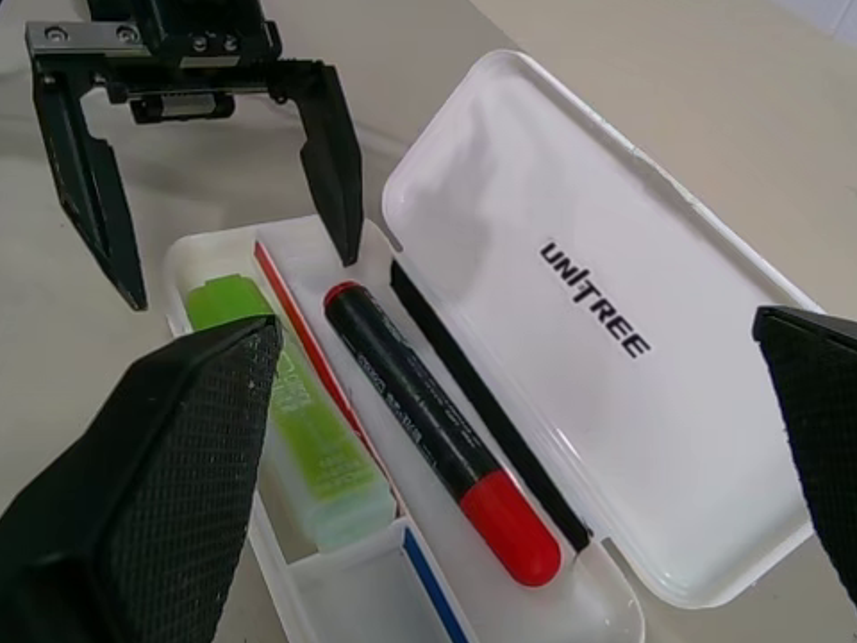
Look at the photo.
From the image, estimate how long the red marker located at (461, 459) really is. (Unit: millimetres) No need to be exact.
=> 126
